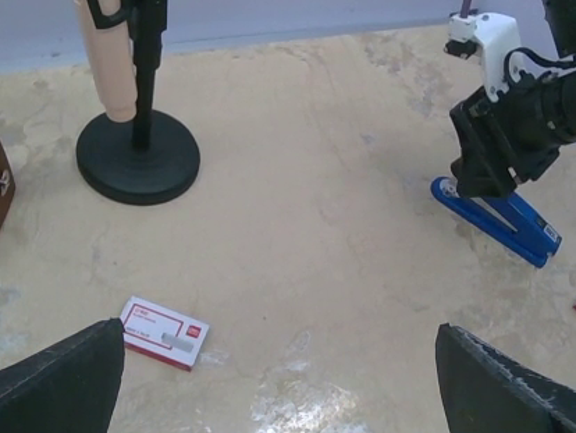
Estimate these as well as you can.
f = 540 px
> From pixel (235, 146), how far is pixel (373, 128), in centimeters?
around 17.7 cm
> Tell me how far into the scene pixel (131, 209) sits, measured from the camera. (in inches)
around 19.8 in
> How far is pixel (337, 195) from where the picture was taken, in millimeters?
around 577 mm
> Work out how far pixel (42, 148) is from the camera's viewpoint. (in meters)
around 0.518 m
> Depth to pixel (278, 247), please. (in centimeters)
around 51.9 cm
